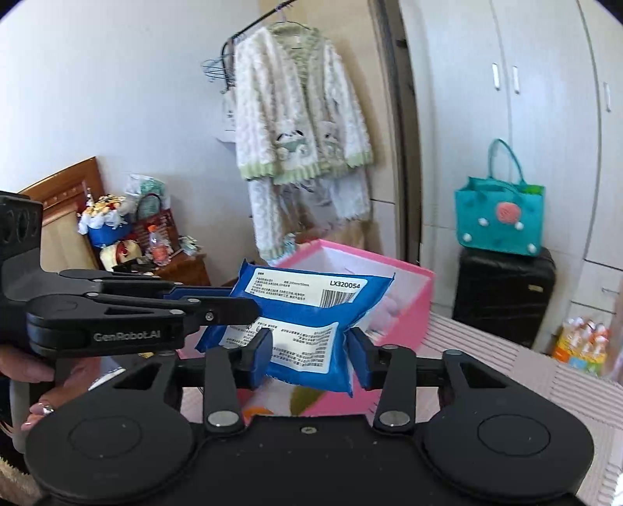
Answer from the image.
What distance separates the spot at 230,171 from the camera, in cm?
about 153.4 cm
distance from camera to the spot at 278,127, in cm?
about 94.2 cm
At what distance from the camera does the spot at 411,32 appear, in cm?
about 74.3 cm
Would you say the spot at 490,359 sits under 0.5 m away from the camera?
yes
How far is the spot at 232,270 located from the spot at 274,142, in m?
about 0.944 m
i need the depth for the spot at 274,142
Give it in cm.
about 95.8 cm
